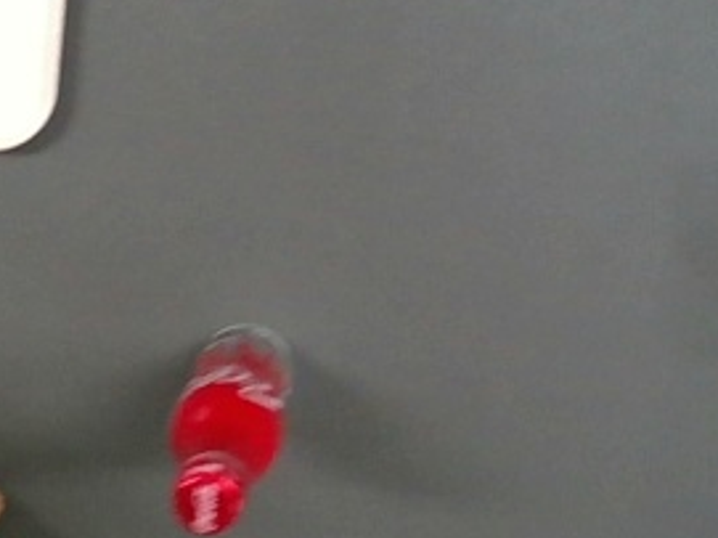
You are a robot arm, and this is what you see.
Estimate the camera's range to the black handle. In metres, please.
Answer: no black handle visible
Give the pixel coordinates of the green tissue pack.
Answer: not visible
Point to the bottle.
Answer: 221,433
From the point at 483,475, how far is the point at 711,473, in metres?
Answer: 0.133 m
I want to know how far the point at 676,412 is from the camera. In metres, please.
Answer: 0.602 m
